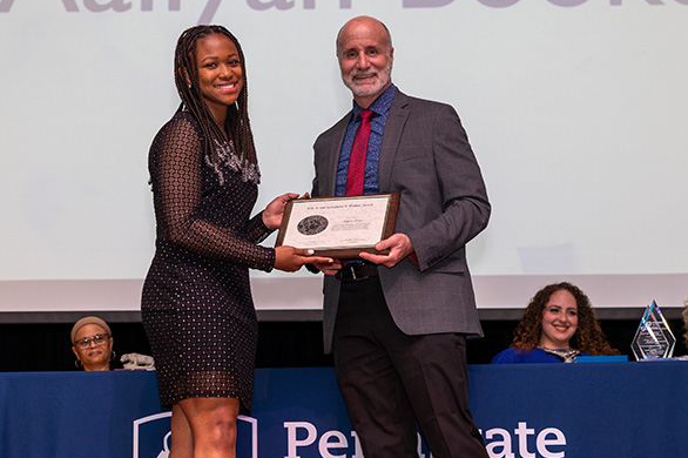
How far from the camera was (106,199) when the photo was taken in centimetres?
424

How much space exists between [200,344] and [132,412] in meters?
0.49

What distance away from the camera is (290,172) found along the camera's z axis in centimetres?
430

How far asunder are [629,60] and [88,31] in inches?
98.5

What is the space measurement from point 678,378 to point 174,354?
140 centimetres

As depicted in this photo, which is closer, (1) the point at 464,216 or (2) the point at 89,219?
(1) the point at 464,216

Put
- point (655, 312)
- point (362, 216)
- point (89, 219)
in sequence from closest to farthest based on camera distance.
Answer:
point (362, 216) → point (655, 312) → point (89, 219)

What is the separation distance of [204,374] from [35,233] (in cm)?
225

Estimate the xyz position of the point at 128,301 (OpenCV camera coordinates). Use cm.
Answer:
(-99, 33, 424)

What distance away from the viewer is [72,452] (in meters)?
2.56

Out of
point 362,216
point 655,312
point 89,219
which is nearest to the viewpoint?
point 362,216

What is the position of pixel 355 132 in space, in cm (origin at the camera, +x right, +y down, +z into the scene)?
(3, -27, 264)

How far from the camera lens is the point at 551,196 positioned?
4241 mm

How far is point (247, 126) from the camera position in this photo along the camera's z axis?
2.52 m

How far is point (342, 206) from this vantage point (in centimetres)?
238

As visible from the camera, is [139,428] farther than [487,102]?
No

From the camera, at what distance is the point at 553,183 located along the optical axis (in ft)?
13.9

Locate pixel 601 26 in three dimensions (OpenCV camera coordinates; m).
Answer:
(1.18, -0.93, 4.31)

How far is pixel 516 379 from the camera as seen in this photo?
2607 mm

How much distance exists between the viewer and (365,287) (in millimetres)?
2479

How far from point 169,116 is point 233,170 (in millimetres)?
1977

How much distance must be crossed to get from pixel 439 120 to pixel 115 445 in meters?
1.28
